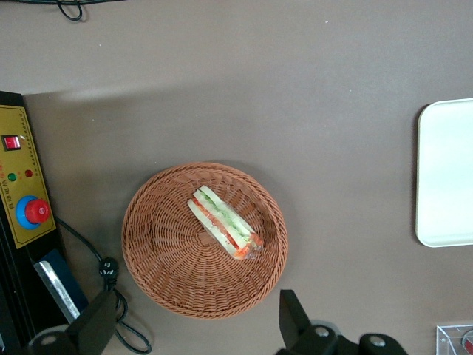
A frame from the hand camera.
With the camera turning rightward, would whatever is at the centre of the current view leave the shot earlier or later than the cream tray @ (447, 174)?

earlier

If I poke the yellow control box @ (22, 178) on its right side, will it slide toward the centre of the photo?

no

